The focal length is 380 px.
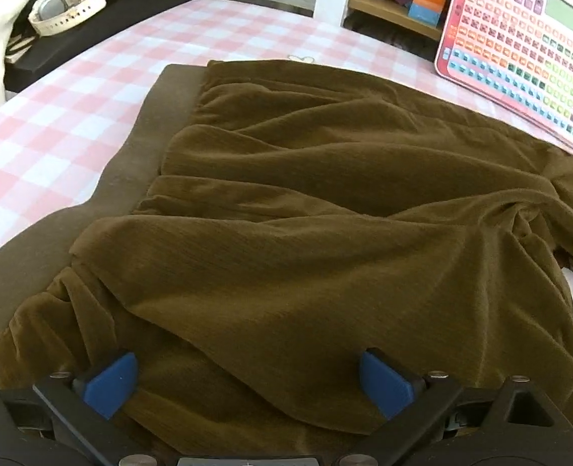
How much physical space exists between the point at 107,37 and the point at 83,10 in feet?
0.15

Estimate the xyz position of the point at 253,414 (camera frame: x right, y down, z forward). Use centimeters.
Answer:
(-1.1, 6.8, 13.1)

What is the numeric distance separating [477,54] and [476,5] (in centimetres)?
6.6

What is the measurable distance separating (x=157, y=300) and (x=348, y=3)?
48.4 cm

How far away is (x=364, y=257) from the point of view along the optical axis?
158 millimetres

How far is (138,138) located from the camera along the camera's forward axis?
22.2 centimetres

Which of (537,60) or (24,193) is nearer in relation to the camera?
(24,193)

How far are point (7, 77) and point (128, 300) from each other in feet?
1.15

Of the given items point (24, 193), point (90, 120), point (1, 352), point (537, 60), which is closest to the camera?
point (1, 352)

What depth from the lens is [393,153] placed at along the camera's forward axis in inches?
8.40

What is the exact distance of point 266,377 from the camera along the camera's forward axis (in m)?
0.13

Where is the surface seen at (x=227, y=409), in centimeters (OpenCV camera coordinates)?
(-2.2, 6.6, 12.9)

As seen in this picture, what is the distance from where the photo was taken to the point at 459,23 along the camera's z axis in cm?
37.3

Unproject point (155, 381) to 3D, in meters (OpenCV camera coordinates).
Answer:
(-0.049, 0.055, 0.127)

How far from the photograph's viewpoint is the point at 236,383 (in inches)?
5.21

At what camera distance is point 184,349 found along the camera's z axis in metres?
0.14

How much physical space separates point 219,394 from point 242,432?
0.68 inches

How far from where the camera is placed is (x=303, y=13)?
0.52 metres

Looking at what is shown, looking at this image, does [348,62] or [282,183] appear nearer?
[282,183]

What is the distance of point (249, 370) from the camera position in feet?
0.42

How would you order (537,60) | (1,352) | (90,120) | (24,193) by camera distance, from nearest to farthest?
1. (1,352)
2. (24,193)
3. (90,120)
4. (537,60)

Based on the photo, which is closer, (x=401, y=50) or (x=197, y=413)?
(x=197, y=413)
